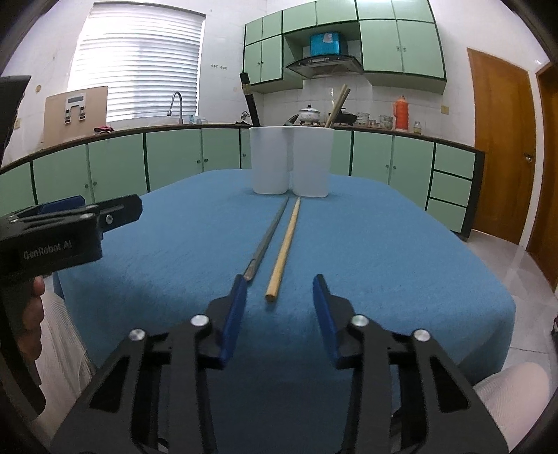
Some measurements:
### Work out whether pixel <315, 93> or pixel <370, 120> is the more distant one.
pixel <315, 93>

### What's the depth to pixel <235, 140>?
182.8cm

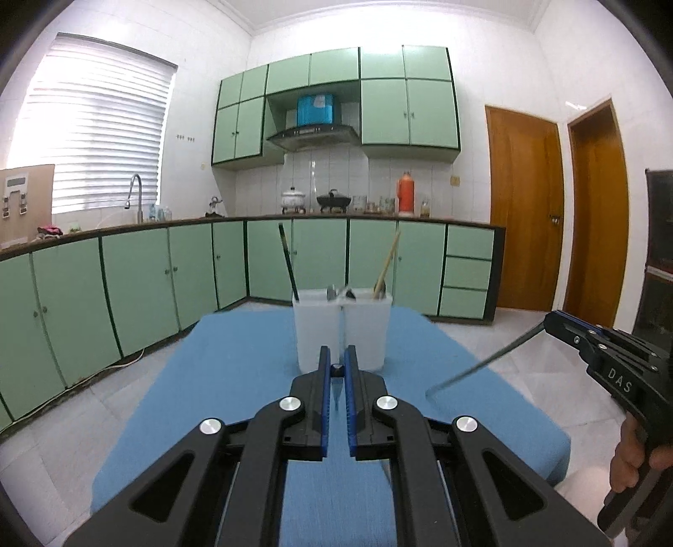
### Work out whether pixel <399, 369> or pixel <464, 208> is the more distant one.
pixel <464, 208>

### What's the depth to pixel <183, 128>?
171.8cm

